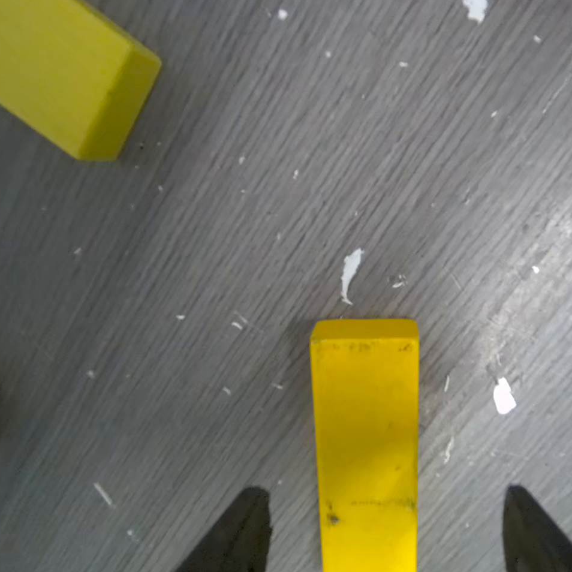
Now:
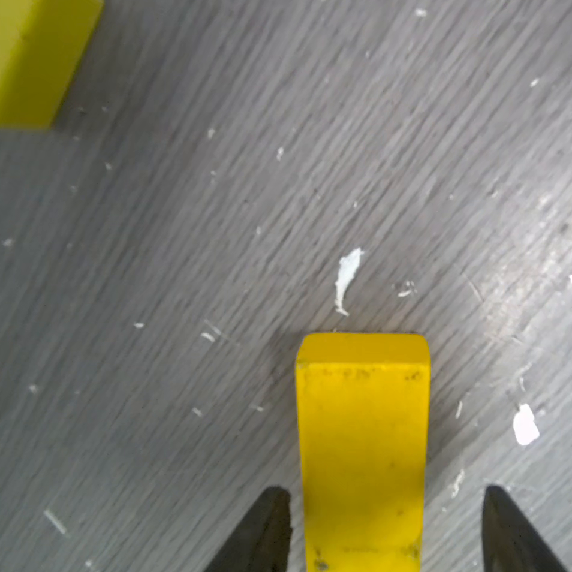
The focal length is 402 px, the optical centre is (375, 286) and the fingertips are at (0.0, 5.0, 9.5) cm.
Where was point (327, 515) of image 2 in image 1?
[337, 473]
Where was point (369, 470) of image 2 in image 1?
[371, 431]
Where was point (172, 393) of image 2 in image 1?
[207, 375]
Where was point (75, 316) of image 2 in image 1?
[128, 311]
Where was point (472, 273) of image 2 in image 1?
[452, 266]
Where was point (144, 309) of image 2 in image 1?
[185, 304]
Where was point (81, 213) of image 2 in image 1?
[137, 226]
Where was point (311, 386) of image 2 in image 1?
[323, 358]
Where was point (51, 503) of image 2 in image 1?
[100, 477]
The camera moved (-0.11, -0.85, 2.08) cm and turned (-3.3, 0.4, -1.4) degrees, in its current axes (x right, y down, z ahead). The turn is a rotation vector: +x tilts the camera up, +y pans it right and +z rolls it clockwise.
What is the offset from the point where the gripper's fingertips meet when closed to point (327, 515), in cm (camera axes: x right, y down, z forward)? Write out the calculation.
Match in image 1: (337, 473)
Lens distortion: small
Without the rotation = (337, 473) rotated by (3.3, -0.4, 1.4) degrees = (331, 445)
Parallax in y = 445 - 515 = -70 px
Pixels from centre = 445 - 286 = 159 px
Depth = (focal length · move down - pixels from centre · move ahead) / parallax = (402 · (-0.85) - 159 · 2.08) / (-70) = (-341.7 - 330.72) / (-70) = -672.42 / (-70) = 9.6 cm
Right of the camera ≈ -1.2 cm
Down from the camera ≈ 5.2 cm
From the fingertips = (right, down, depth) - fingertips = (-1.2, 5.2, 9.6) - (0.0, 5.0, 9.5) = (-1.2, 0.2, 0.1) cm
Between the fingers? yes
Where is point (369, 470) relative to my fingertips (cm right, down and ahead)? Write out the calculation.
Match in image 1: (371, 431)
Lens distortion: small
Without the rotation = (371, 431) rotated by (3.3, -0.4, 1.4) degrees = (365, 405)
Parallax in y = 405 - 470 = -65 px
Pixels from centre = 405 - 286 = 119 px
Depth = (focal length · move down - pixels from centre · move ahead) / parallax = (402 · (-0.85) - 119 · 2.08) / (-65) = (-341.7 - 247.52) / (-65) = -589.22 / (-65) = 9.1 cm
Right of the camera ≈ -0.1 cm
Down from the camera ≈ 3.9 cm
From the fingertips = (right, down, depth) - fingertips = (-0.1, 3.9, 9.1) - (0.0, 5.0, 9.5) = (-0.1, -1.1, -0.4) cm
Between the fingers? maybe
